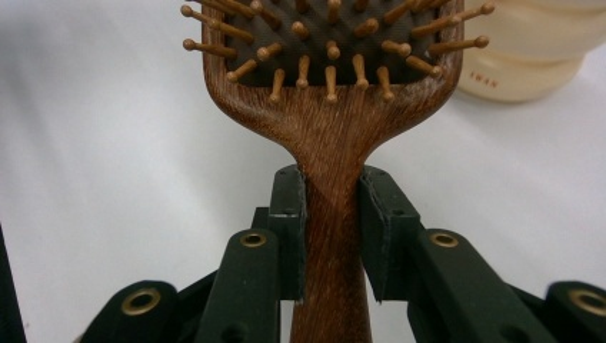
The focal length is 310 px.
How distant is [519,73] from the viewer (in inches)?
7.48

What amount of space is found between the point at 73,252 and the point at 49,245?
0.048 ft

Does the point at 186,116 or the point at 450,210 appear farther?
the point at 186,116

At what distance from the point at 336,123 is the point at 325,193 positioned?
2.0 centimetres

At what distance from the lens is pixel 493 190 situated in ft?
0.589

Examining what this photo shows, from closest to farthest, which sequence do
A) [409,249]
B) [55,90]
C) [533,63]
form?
[409,249] < [533,63] < [55,90]

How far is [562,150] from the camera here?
0.195 metres

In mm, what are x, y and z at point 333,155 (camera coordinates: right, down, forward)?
(9, -4, 88)

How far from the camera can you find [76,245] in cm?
16.1

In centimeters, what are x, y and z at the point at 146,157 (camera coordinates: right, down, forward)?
(-9.5, -0.8, 19.0)

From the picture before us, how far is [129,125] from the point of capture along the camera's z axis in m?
0.203

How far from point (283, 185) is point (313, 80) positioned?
0.100 ft

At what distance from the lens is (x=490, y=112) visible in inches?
8.32

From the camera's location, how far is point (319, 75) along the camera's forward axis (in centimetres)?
8.7

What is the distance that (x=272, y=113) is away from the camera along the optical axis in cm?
8.5

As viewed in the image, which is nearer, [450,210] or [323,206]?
[323,206]

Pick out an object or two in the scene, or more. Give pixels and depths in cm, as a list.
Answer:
- hairbrush (332, 129): 8.7 cm
- pot (530, 49): 17.6 cm

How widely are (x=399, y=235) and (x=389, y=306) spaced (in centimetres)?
8.9
